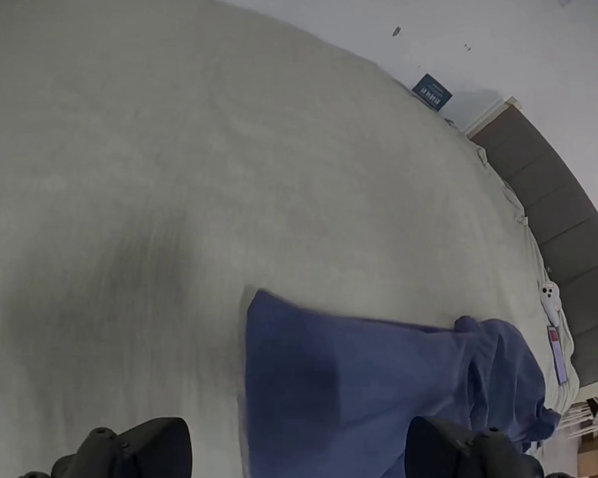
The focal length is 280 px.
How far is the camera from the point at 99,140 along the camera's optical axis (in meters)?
0.18

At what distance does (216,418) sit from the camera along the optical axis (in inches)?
5.01

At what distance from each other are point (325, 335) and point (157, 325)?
11.0 centimetres

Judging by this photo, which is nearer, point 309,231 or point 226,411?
point 226,411

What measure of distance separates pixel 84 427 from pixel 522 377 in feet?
1.33

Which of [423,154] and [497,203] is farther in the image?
[497,203]

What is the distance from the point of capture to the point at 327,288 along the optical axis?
0.22m

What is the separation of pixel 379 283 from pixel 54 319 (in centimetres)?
25.3

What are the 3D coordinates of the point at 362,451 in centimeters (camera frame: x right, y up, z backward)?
(4.4, -14.1, -14.7)

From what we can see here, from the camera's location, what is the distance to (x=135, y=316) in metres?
0.14

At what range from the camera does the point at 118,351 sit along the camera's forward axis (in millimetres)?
121

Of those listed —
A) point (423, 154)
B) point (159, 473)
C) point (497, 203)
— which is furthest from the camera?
point (497, 203)

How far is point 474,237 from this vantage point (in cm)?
46.9

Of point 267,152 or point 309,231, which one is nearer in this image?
point 309,231

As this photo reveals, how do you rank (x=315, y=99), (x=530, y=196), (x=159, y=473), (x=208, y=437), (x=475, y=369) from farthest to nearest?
(x=530, y=196), (x=315, y=99), (x=475, y=369), (x=208, y=437), (x=159, y=473)

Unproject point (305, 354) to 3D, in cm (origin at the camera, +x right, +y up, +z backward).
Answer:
(0.4, -7.5, -17.1)

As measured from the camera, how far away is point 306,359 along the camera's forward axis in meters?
0.17

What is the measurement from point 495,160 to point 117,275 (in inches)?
51.55

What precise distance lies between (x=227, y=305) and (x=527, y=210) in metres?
1.11

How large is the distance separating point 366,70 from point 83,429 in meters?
0.97

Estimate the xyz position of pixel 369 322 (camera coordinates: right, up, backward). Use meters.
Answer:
(0.058, -0.067, -0.217)

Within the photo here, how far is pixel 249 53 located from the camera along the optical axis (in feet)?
1.33

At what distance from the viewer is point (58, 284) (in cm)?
12.0
